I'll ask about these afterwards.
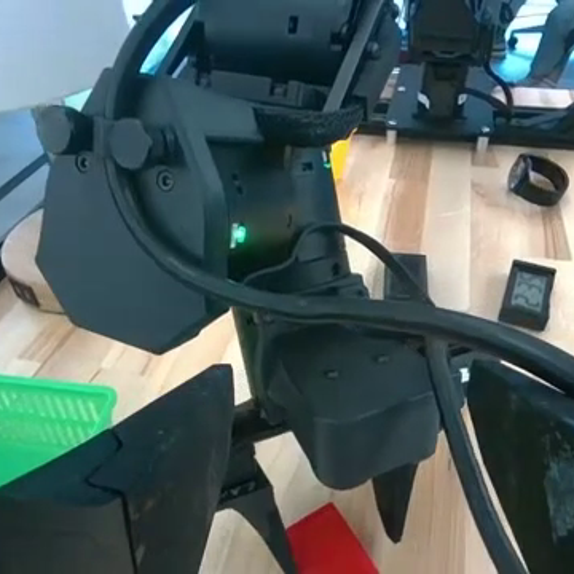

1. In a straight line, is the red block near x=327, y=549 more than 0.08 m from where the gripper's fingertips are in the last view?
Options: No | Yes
Yes
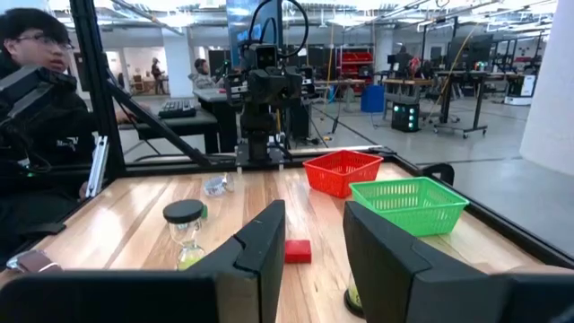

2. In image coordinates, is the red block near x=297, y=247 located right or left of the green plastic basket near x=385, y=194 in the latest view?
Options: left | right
left
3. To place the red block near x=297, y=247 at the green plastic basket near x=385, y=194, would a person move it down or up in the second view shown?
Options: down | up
up
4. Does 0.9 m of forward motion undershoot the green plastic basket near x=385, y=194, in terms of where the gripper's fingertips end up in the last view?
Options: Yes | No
No
